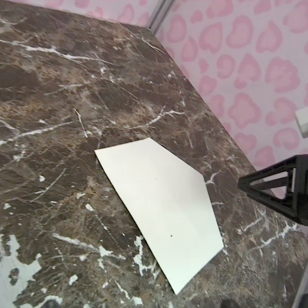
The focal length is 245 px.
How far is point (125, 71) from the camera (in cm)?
53.6
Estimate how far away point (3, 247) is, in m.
0.25
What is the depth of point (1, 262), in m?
0.24
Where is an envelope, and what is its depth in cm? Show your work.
Location: (161, 205)
Endpoints: (134, 141), (206, 264)
Apparent size = sqrt((206 - 134)^2 + (264 - 141)^2) = 143 px
Real size ≈ 21.9 cm
Distance from the camera = focal length * real size / apparent size = 245 * 21.9 / 143 = 37.5 cm
